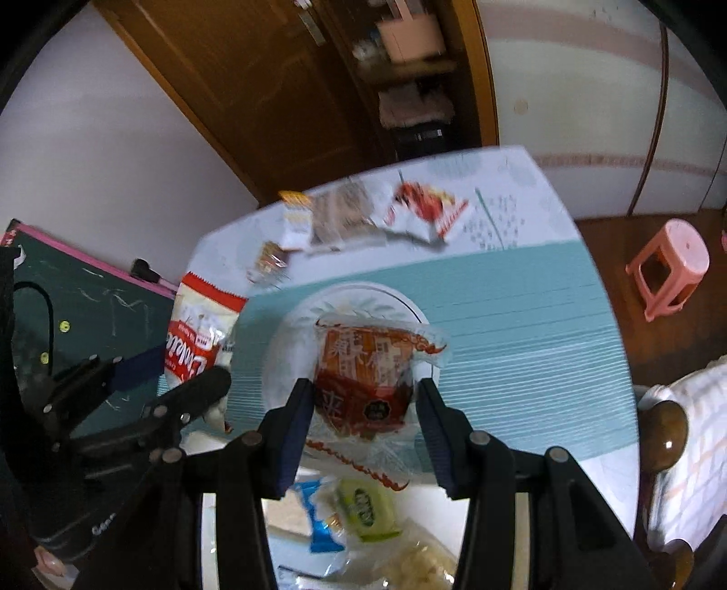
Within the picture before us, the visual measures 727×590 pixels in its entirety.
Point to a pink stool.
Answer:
[670,267]

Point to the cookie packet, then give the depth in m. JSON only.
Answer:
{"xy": [200, 335], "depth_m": 0.124}

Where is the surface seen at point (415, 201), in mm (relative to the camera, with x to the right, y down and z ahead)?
(54, -117, 275)

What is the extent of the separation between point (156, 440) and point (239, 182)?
1.709 m

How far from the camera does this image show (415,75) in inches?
21.38

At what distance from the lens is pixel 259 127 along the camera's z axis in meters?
1.136

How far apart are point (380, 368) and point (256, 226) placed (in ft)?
1.423

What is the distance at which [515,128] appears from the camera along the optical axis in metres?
0.595

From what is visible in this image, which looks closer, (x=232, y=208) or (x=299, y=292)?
(x=299, y=292)

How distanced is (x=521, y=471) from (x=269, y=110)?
1.535 m

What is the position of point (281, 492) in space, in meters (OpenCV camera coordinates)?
(-0.023, 0.051, 0.064)

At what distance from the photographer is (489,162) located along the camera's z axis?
13.08 inches

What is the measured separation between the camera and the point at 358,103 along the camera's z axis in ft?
3.479

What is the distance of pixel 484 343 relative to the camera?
0.239 meters

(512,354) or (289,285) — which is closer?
(512,354)

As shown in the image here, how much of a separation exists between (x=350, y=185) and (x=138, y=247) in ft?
3.208

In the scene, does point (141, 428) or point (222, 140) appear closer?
point (141, 428)

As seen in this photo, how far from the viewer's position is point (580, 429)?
0.171m

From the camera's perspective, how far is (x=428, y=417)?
0.317ft
